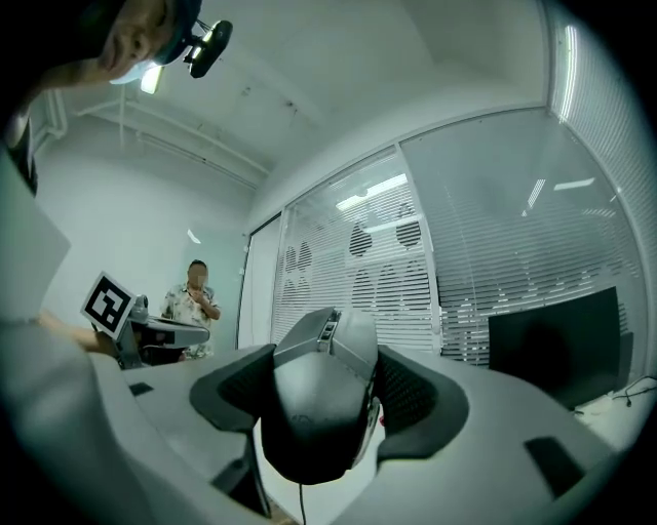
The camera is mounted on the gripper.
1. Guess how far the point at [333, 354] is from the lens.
8.5 cm
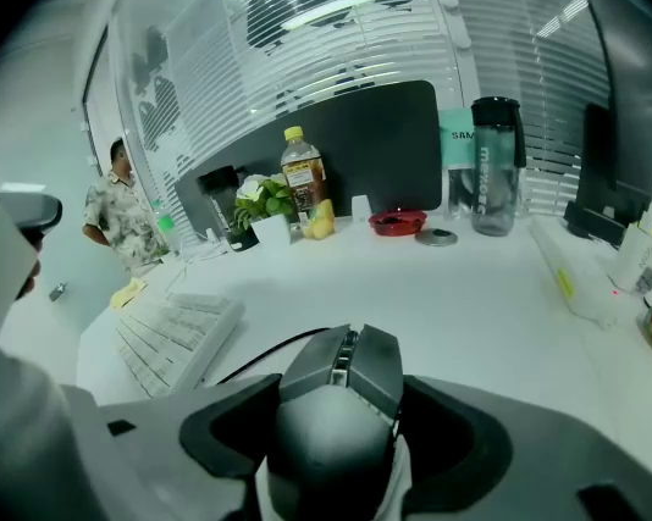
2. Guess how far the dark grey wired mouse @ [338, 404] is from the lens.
6.8 cm
